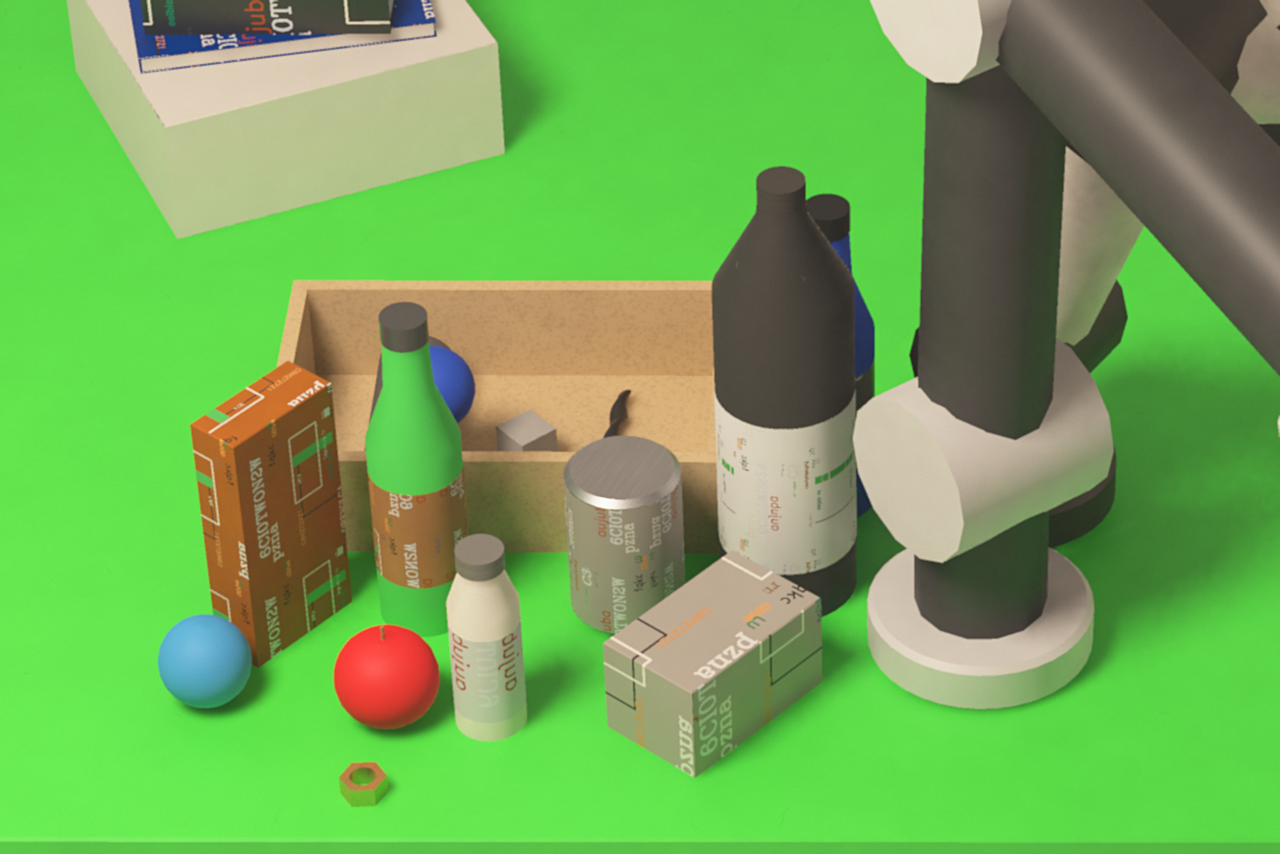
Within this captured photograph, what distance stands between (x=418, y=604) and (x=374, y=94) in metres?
0.52

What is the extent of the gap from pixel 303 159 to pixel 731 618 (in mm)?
640

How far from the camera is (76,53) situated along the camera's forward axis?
132.89 inches

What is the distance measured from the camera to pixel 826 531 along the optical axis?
2808 mm

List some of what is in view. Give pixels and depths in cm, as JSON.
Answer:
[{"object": "box", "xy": [713, 663], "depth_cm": 270.8}, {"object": "nut", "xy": [360, 777], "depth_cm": 273.2}]

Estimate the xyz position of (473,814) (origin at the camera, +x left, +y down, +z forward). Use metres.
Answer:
(0.101, 0.235, 2.710)

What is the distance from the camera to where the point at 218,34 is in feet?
10.57

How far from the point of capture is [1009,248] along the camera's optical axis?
2587 mm

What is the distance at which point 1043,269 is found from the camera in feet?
8.56

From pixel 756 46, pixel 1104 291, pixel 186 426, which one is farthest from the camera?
pixel 756 46

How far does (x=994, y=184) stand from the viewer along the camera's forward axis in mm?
2556

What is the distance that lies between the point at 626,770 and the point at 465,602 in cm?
14.6

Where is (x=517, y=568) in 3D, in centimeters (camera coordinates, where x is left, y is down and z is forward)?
(8.0, 9.2, 289.8)

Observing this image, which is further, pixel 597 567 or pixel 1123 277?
pixel 1123 277

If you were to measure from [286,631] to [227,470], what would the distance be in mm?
144

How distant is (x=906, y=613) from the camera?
2793mm

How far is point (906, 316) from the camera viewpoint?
10.185 feet
